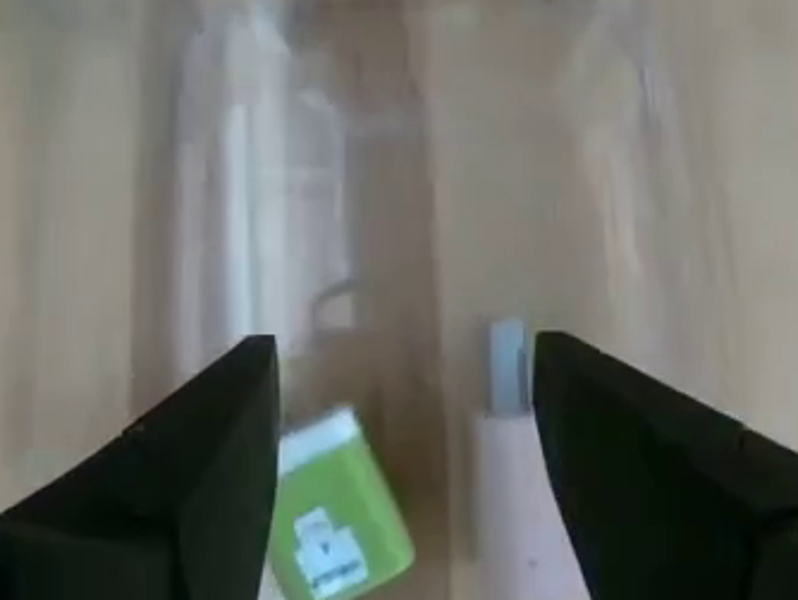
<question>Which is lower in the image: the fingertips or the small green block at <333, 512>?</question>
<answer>The small green block at <333, 512> is lower in the image.</answer>
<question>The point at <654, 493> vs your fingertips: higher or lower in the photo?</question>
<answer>In the photo, the point at <654, 493> appears lower than the fingertips.</answer>
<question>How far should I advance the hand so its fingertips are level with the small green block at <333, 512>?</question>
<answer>5.1 cm along the approach axis.</answer>
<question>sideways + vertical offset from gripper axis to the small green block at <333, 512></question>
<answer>The gripper should go 1.4 cm left and 7.0 cm down.</answer>
